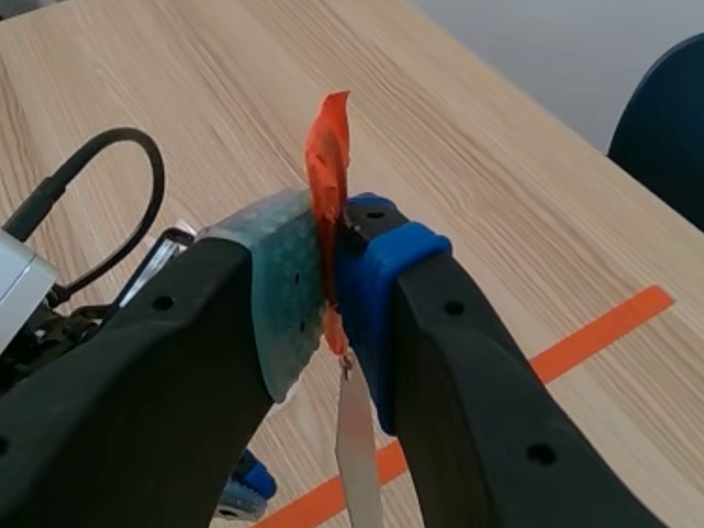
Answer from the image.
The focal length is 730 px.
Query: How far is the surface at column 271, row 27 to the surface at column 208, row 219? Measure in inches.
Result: 10.8in
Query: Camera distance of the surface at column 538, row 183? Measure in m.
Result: 0.578m
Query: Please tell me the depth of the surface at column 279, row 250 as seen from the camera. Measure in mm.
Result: 111mm
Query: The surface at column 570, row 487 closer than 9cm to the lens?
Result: yes
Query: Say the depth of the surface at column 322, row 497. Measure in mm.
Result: 435mm
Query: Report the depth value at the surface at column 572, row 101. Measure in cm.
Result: 119.5cm
